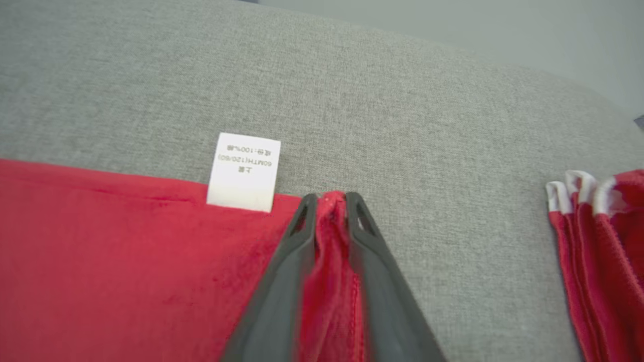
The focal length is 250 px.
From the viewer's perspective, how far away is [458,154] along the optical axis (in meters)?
0.15

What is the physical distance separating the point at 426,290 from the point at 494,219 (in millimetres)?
60

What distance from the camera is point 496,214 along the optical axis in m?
0.14

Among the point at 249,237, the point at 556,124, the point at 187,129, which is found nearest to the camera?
the point at 249,237

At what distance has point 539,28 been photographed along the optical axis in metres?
0.42

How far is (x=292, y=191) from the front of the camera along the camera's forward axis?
0.387ft

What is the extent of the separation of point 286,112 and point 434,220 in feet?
0.32

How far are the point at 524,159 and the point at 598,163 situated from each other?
0.07 meters

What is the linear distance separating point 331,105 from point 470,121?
96 millimetres

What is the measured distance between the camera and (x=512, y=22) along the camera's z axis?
0.42m

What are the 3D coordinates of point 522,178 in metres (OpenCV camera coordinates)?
(0.126, -0.001, 0.151)

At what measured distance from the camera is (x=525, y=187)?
0.486ft

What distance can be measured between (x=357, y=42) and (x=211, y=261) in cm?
17.6

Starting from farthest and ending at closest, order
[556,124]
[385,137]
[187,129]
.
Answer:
[556,124]
[385,137]
[187,129]

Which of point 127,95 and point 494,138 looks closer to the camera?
point 127,95

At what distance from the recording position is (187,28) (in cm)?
15.8

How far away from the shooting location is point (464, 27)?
17.04 inches

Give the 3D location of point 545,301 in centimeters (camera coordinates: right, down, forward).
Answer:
(11.3, 6.2, 11.9)

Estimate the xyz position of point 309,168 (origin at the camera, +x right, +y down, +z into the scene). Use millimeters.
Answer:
(-6, -6, 125)

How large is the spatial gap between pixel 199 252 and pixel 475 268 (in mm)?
126

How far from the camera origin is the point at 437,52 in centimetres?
19.9

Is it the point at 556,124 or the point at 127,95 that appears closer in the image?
the point at 127,95

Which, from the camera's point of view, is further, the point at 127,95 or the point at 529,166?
the point at 529,166
